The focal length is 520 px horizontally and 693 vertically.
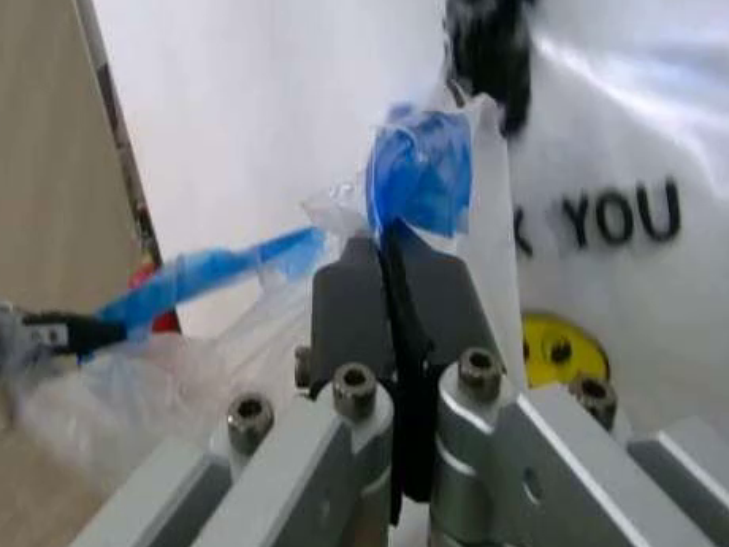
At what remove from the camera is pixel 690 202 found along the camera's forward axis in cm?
33.0

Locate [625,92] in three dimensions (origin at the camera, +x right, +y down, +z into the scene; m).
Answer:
(0.172, -0.090, 0.349)

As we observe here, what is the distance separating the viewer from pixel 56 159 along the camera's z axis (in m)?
2.074

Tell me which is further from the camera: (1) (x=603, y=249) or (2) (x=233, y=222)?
(2) (x=233, y=222)

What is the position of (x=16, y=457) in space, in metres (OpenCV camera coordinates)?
(-1.199, 0.476, 1.692)

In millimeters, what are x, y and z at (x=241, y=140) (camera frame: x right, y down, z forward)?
(-175, -142, 713)

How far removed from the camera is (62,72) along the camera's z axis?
2.069 meters

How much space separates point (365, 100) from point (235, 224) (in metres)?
0.325

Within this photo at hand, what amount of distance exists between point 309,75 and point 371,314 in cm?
51.6

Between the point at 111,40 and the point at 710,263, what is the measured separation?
938 mm

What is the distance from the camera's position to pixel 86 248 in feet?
7.161

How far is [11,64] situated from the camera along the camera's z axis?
193.3 cm

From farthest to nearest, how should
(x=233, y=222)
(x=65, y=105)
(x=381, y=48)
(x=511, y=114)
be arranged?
(x=65, y=105) → (x=233, y=222) → (x=381, y=48) → (x=511, y=114)

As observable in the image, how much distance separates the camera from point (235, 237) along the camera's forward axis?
2.592 feet

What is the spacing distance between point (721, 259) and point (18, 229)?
7.668ft

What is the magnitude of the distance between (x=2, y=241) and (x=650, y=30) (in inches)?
90.48

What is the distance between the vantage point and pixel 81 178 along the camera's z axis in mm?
2152

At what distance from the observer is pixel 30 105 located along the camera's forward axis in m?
1.993

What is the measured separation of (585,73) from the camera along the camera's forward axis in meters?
0.365

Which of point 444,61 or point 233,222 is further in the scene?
point 233,222

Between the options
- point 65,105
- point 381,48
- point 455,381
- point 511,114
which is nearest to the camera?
point 455,381

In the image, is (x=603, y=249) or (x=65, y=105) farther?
(x=65, y=105)

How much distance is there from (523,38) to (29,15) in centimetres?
227.4
